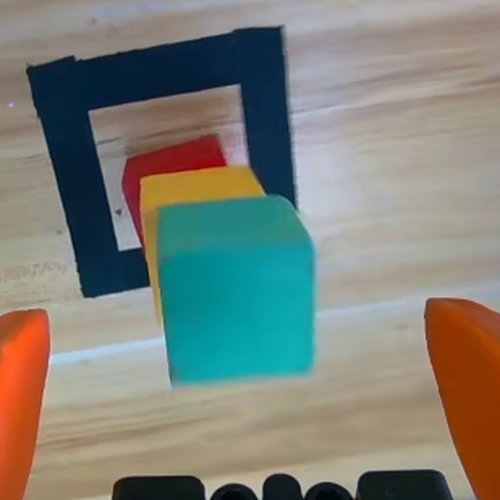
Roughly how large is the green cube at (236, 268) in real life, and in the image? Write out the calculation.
Real span ≈ 5.1 cm
Edges: (231, 200), (246, 377)
Apparent span = sqrt((246 - 231)^2 + (377 - 200)^2) = 178 px
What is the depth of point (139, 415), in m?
0.326
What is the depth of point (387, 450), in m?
0.345
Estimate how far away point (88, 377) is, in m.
0.314
